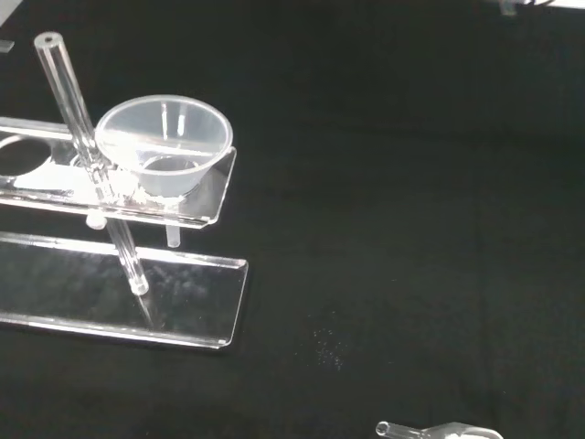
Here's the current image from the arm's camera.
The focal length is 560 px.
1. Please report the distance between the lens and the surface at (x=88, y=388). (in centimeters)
It's about 49.1 cm away.
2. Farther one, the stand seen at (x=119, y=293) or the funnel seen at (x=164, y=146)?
The farther one is the stand.
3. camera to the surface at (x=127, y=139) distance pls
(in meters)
Approximately 0.400 m.
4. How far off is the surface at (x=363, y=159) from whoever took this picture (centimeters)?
Approximately 67.1 cm.
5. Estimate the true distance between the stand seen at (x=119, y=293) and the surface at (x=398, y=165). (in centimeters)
Estimated: 34.5 cm.
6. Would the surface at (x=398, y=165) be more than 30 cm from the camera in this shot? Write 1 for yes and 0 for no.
1
